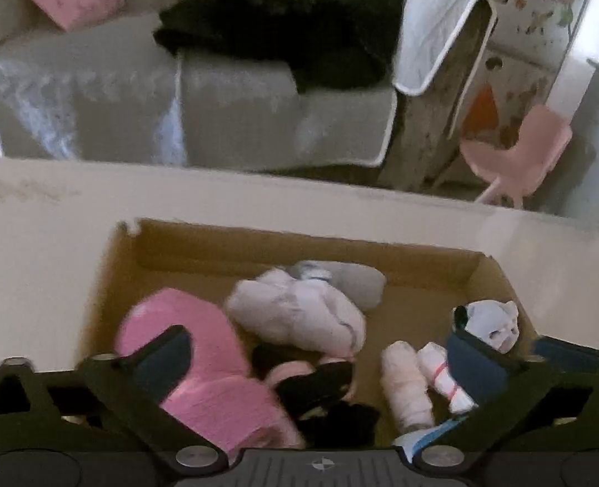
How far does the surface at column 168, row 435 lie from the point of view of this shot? Approx. 6.5 cm.
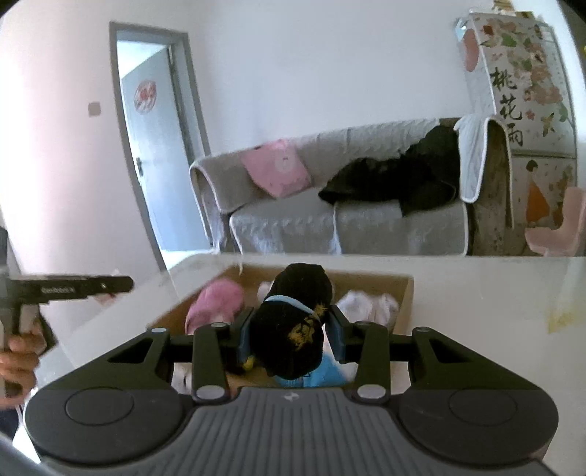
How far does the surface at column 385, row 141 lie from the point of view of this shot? Approx. 146.5 cm.
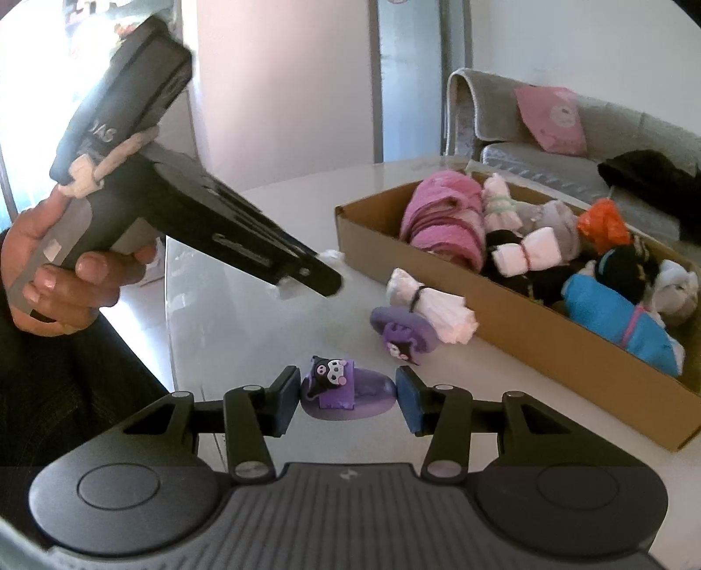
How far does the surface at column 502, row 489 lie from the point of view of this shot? Approx. 4.7 cm.
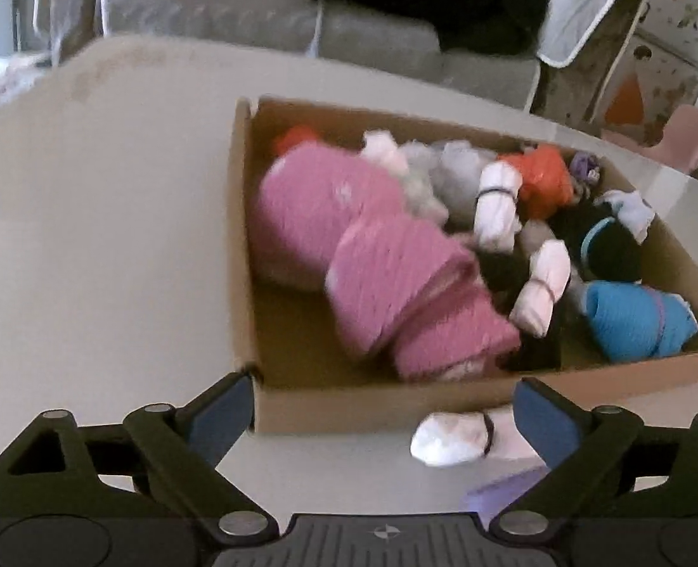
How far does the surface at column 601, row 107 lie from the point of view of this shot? Approx. 124.9 cm.
